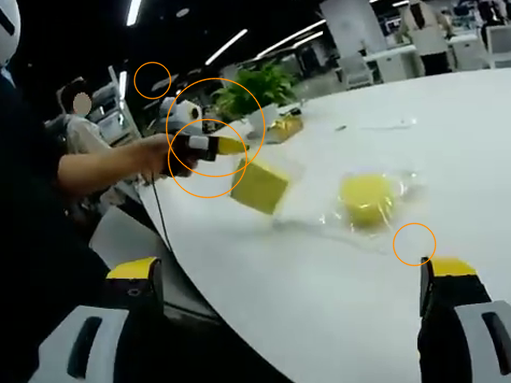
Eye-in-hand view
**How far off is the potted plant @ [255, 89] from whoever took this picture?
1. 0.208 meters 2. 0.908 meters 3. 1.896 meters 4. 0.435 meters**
2

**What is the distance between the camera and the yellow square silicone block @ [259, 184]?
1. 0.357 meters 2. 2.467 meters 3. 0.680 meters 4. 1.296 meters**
1

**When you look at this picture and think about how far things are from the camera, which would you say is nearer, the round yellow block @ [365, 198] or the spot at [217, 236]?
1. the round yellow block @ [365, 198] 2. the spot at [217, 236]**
1

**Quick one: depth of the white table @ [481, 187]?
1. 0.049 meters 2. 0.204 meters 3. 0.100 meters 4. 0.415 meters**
2

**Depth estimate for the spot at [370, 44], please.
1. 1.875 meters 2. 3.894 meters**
2

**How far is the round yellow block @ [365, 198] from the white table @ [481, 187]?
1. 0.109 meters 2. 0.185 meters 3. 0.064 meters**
2

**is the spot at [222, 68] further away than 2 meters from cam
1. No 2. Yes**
2

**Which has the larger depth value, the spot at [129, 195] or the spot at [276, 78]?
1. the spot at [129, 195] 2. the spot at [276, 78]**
1

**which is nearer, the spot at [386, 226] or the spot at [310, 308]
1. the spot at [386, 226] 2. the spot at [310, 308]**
2

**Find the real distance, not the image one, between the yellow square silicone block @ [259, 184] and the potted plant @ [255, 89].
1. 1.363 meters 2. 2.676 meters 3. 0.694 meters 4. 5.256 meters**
3

